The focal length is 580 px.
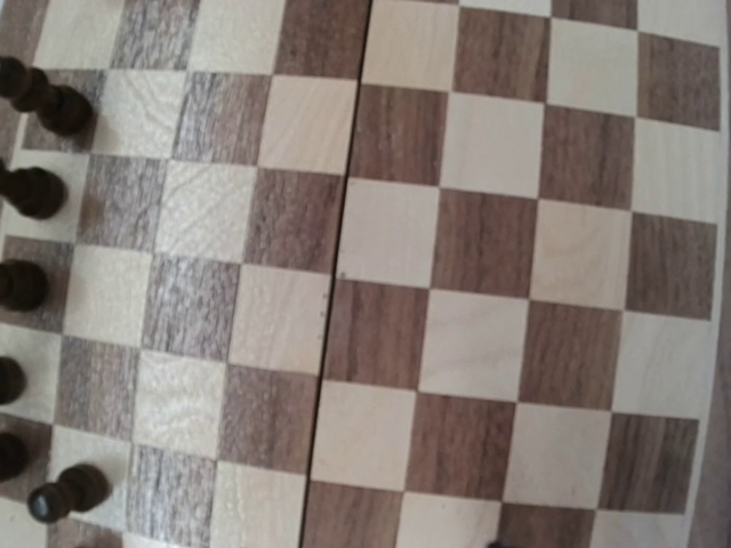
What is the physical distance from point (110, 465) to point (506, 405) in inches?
5.01

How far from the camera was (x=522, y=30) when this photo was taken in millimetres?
176

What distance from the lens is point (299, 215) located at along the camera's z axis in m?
0.177

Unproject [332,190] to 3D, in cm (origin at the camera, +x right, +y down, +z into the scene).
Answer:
(-0.8, -2.6, 17.7)

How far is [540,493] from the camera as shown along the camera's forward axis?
16.5 centimetres

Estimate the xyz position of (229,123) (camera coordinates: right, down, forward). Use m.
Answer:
(-0.042, -0.048, 0.181)

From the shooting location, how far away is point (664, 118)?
17.0 centimetres

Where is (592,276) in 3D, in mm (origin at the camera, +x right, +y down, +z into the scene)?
(70, 1, 169)

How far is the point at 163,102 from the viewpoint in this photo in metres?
0.184

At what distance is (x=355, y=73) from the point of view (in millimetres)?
179

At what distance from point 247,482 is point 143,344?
0.178 ft

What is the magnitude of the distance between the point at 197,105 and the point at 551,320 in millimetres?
131

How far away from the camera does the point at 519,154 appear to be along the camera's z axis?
17.3 centimetres

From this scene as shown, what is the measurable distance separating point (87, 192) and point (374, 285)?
0.101 metres

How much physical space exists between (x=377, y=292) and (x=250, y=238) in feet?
0.139

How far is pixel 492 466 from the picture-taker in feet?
0.548

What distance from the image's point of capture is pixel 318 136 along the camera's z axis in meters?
0.178
